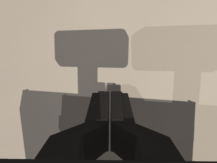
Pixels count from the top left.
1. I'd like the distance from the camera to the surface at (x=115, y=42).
5.5 in
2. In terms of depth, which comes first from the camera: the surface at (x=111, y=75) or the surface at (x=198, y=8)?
the surface at (x=198, y=8)
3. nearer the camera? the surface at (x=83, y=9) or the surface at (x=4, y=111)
the surface at (x=83, y=9)
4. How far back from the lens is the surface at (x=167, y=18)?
5.0 in
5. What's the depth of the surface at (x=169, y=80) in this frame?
5.3 in
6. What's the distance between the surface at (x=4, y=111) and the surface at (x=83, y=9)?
4.7 in
